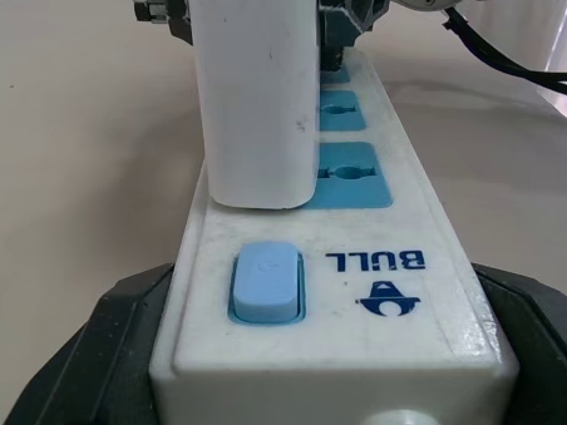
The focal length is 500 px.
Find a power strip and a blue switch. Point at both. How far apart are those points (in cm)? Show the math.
Power strip: pixel (339, 320), depth ≈ 8.2 cm
Blue switch: pixel (266, 283), depth ≈ 8.4 cm
Offset across the image ≈ 1.3 cm
Depth offset = 8.4 - 8.2 = 0.2 cm
Total distance = √(offset across the image² + depth offset²) = √(1.3² + 0.2²) = 1.3 cm
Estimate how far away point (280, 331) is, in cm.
8.0
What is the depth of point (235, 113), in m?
0.09
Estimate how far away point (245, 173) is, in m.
0.10
